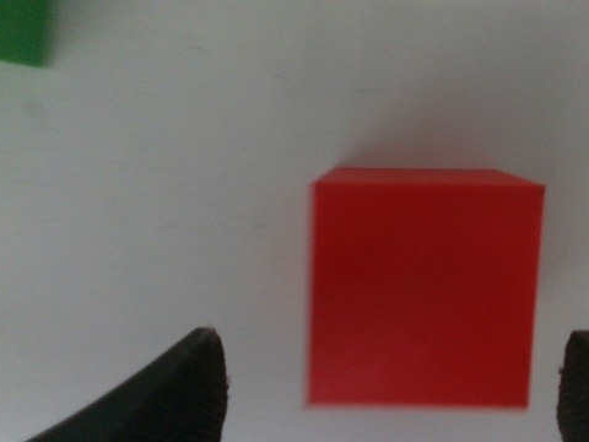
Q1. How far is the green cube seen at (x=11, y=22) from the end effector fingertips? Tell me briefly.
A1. Approximately 13.4 cm.

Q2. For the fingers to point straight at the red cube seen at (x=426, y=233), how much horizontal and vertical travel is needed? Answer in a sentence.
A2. Shift 0.7 cm to the right and 3.0 cm up.

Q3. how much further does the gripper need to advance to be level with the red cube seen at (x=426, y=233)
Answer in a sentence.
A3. It's 0.6 cm.

